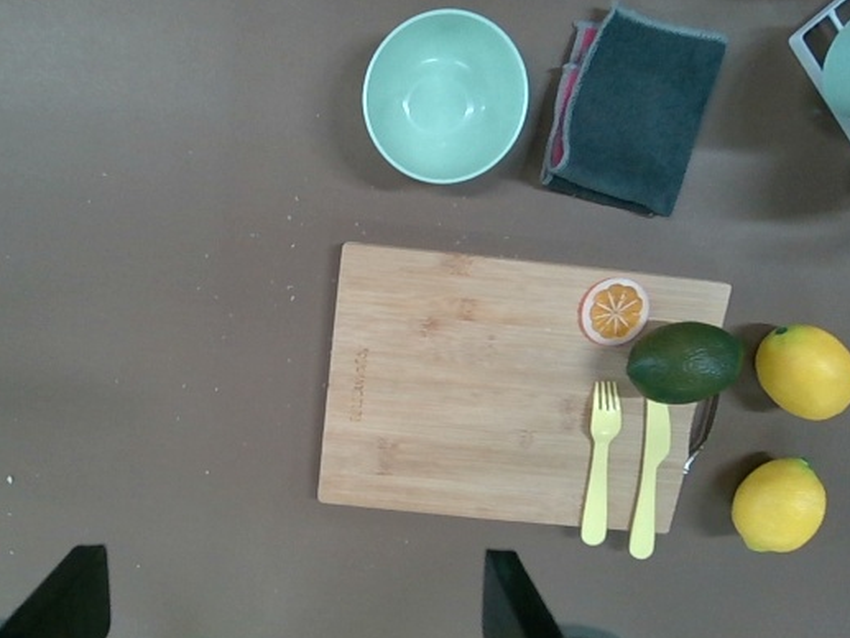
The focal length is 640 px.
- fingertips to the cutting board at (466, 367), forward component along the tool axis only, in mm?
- 385mm
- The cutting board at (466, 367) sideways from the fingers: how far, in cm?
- right 11.9cm
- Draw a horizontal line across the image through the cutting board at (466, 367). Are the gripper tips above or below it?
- below
